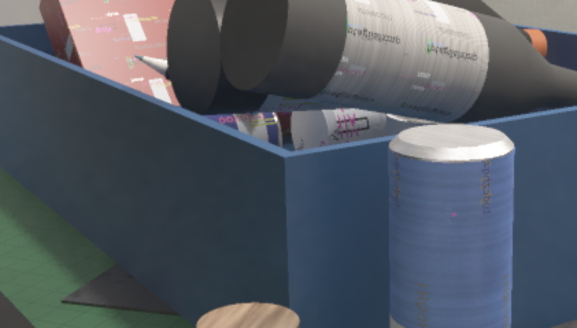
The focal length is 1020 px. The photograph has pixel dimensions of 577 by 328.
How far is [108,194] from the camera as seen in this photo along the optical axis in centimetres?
67.9

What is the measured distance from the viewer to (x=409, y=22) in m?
0.605

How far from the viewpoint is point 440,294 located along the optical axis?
16.55 inches

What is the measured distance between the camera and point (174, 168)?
56.9cm

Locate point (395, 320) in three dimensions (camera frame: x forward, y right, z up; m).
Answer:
(0.442, 0.046, -0.067)

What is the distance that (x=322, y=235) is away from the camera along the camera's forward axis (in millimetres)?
470

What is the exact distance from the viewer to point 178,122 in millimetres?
555

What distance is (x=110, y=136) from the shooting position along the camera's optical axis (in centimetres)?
65.9

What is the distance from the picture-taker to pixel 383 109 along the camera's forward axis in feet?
2.063

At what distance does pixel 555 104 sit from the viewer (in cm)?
71.3
